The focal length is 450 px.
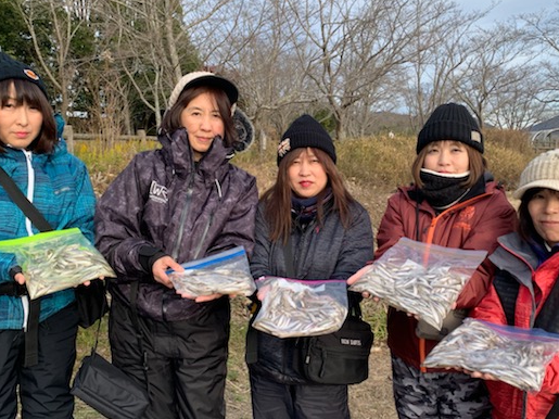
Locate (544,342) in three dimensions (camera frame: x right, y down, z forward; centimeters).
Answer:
(88, 44, 146)

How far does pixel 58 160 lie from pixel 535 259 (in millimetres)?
2203

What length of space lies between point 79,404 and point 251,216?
2460 mm

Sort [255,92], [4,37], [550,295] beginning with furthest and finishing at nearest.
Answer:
[4,37]
[255,92]
[550,295]

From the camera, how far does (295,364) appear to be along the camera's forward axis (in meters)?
2.03

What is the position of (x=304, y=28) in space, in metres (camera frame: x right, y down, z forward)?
(0.60, -4.33, 10.74)

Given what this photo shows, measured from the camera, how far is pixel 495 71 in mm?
24392

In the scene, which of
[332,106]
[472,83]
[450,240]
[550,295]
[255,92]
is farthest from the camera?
[472,83]

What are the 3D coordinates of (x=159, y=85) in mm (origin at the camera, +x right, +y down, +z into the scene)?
(-2379, -2458, 8930)

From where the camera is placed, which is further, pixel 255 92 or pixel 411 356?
pixel 255 92

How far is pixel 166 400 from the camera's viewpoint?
83.1 inches

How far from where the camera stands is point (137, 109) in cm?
1696

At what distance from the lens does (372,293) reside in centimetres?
170

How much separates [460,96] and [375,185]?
53.0ft

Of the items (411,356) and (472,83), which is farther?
(472,83)

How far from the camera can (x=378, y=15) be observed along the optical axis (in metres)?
10.6

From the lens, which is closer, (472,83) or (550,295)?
(550,295)

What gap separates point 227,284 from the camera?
1.77 m

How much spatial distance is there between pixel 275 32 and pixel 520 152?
1155cm

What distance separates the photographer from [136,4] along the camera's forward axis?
7529 millimetres

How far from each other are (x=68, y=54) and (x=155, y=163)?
15.7m

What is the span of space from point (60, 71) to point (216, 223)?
571 inches

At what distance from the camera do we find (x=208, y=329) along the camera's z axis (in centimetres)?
210
